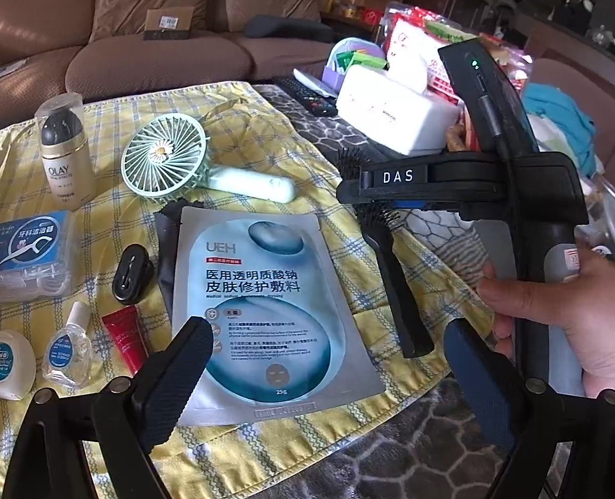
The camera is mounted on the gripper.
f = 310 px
deeper of the surface at (487,4) and the surface at (325,14): the surface at (487,4)
proximity winner the surface at (221,139) vs the surface at (334,315): the surface at (334,315)
the surface at (417,224) distance to camera: 301 millimetres
distance from the surface at (487,4) to the surface at (307,455): 3162 millimetres
the surface at (307,455) camera range: 134 millimetres
